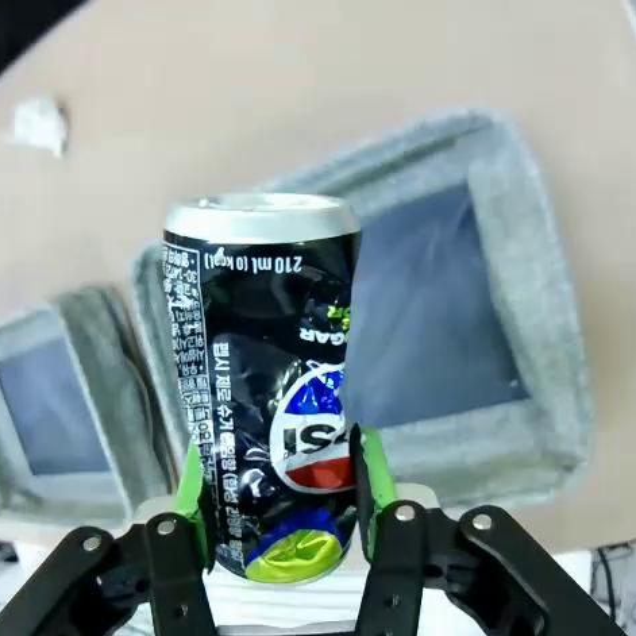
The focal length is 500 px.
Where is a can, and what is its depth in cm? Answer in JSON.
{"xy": [257, 263], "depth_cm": 10.1}
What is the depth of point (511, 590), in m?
0.08
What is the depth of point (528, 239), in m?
0.24
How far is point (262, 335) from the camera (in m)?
0.11
